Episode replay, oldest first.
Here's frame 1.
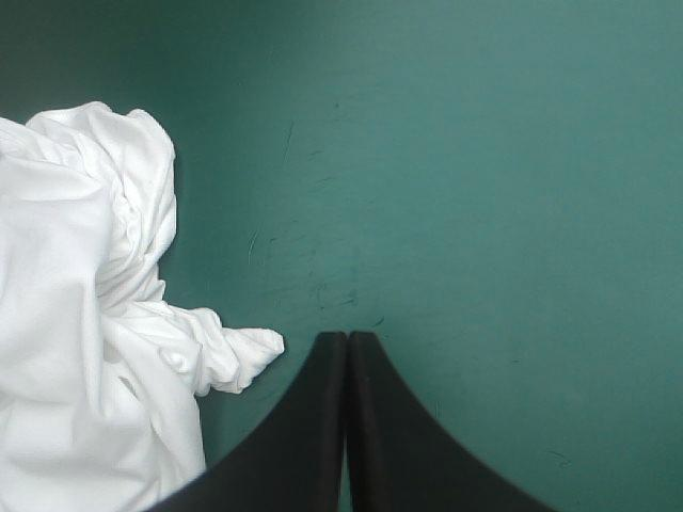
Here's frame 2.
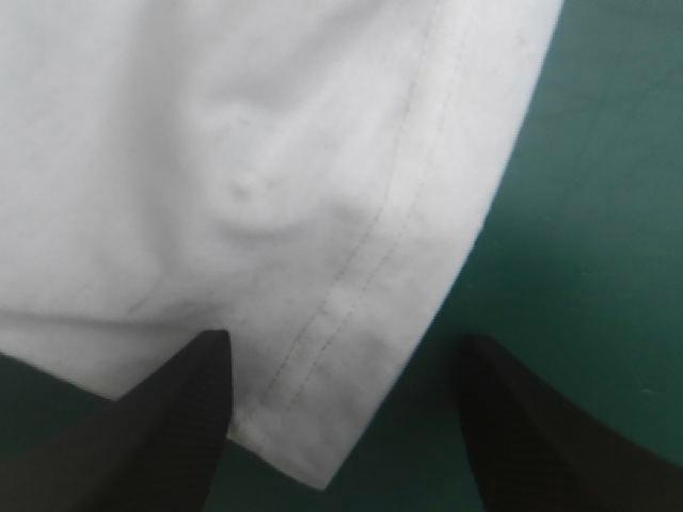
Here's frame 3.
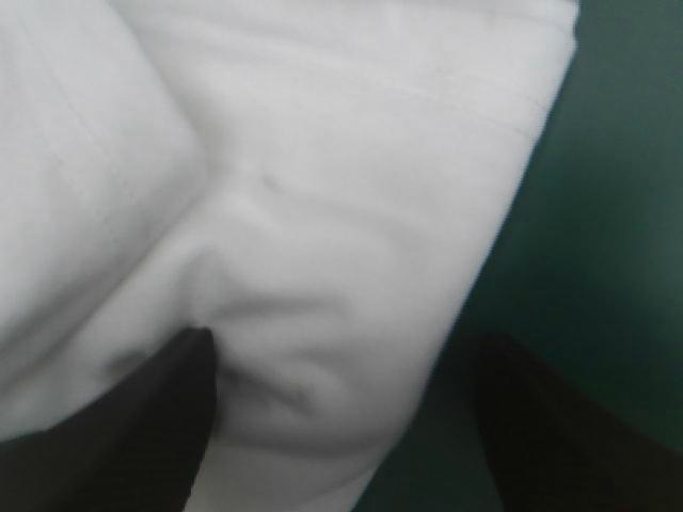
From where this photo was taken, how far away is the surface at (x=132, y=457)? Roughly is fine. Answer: 8cm.
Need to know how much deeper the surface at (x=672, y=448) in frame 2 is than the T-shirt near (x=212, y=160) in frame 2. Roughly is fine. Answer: 2cm.
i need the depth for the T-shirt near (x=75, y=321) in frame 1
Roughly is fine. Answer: 31cm.
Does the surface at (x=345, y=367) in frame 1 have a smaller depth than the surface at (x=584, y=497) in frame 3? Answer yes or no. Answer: No.
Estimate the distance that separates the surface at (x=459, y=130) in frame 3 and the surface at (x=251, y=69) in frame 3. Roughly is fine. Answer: 5cm.
